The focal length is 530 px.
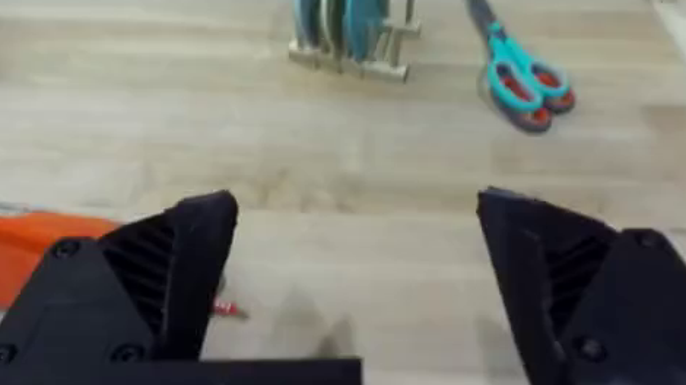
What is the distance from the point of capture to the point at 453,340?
1.430ft

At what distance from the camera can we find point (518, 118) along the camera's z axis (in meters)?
0.523

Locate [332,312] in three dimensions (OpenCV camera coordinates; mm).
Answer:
(-9, 99, 446)

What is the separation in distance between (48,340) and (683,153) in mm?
567

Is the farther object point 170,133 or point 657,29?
point 657,29

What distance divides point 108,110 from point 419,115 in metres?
0.312

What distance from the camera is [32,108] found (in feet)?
1.762

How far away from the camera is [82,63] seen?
1.852 ft

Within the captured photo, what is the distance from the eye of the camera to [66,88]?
0.549 m

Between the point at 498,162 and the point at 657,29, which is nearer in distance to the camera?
the point at 498,162

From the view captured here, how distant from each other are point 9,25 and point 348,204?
1.423 ft

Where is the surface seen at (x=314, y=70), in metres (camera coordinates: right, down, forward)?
(-0.030, -0.129, 0.561)

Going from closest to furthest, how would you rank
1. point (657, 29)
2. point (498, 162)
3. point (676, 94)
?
1. point (498, 162)
2. point (676, 94)
3. point (657, 29)

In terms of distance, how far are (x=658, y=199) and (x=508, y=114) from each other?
0.519 feet

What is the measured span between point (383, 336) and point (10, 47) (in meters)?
0.495

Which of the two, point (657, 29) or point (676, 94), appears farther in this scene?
point (657, 29)

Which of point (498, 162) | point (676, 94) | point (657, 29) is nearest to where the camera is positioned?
point (498, 162)

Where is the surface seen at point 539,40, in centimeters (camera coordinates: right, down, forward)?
(21.9, -17.0, 58.2)

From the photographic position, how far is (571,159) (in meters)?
0.511

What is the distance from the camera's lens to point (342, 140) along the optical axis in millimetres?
521

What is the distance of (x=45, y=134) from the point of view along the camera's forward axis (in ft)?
1.714

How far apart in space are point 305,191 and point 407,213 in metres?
0.096

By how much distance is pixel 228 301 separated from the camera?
1.476 ft
